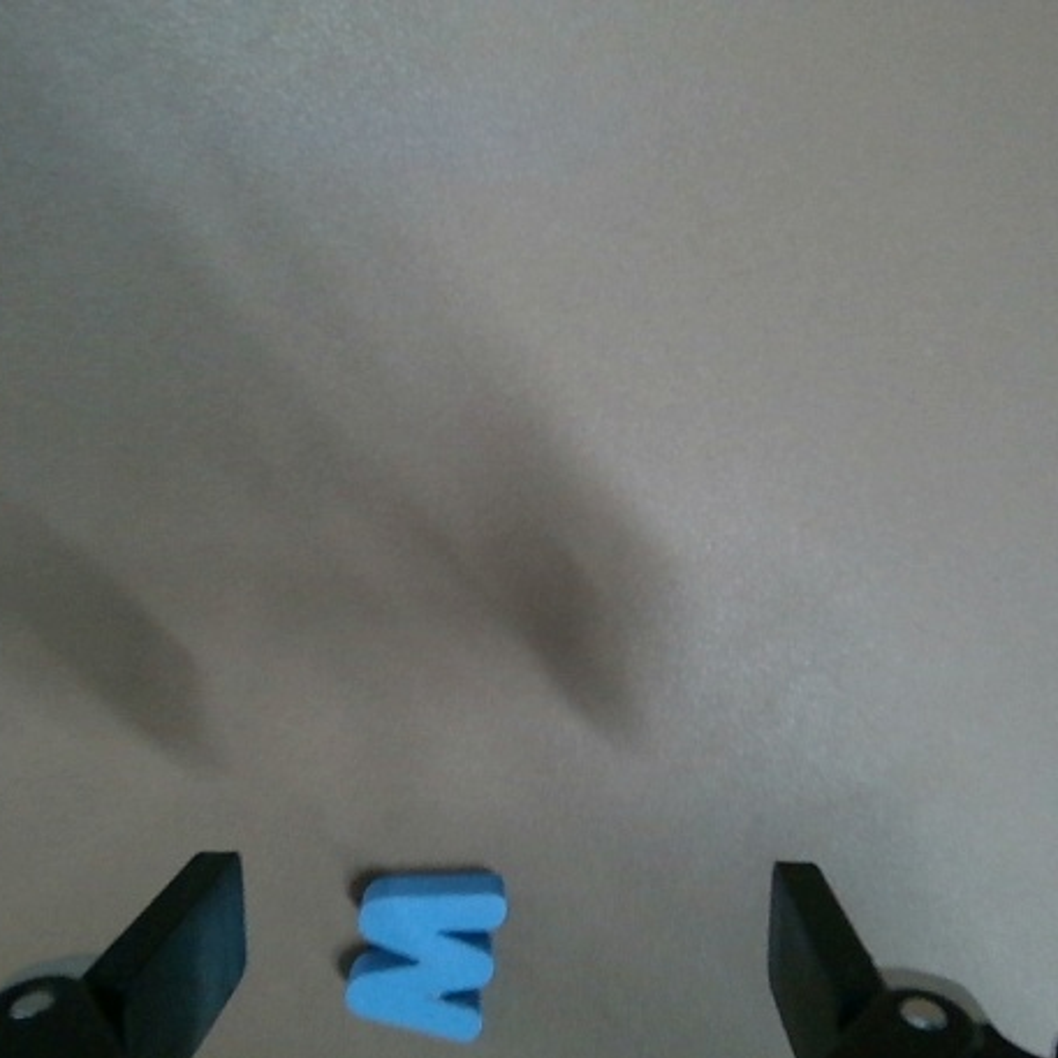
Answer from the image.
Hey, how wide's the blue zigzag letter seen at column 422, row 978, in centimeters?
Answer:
It's about 2.9 centimeters across.
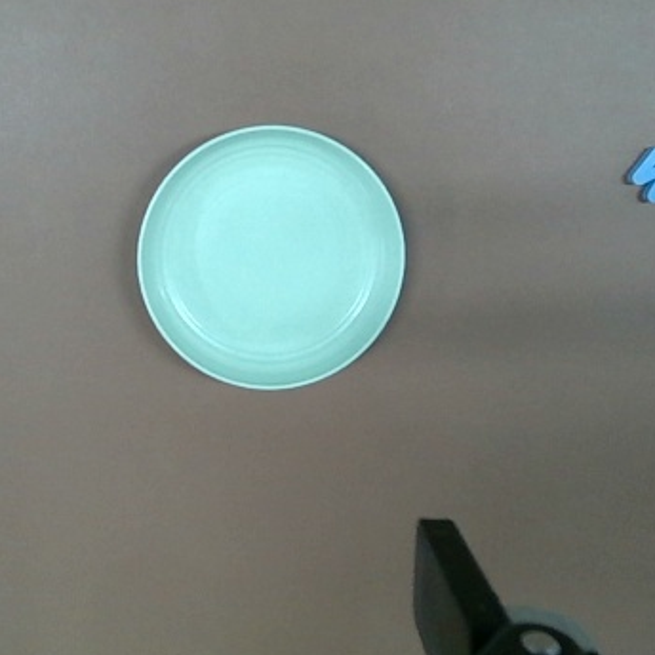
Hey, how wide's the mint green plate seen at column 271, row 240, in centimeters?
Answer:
It's about 20.0 centimeters across.
